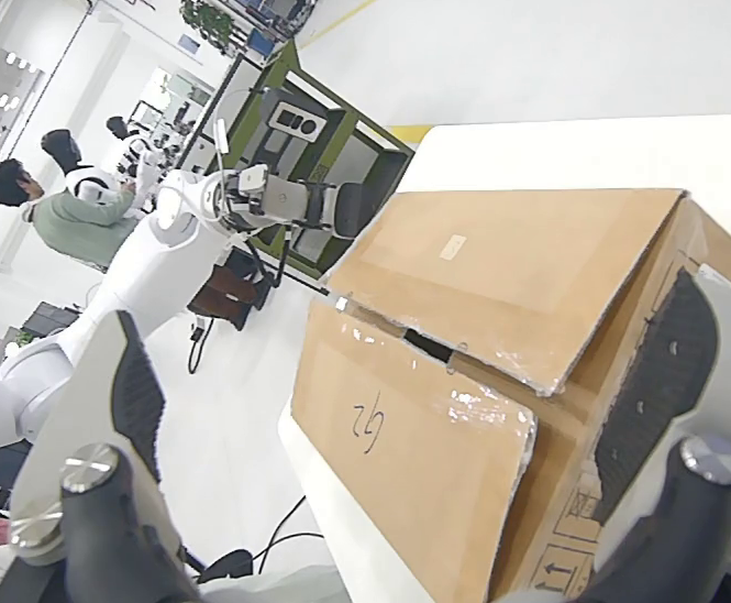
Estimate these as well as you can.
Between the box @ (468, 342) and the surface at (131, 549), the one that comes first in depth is the surface at (131, 549).
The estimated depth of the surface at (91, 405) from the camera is 9.8 cm.
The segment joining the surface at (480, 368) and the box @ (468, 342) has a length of 2.2 cm.
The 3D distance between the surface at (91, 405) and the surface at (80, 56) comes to 744.6 cm.
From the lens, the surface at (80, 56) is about 613.2 cm away.
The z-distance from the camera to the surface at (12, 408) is 62.1 cm.
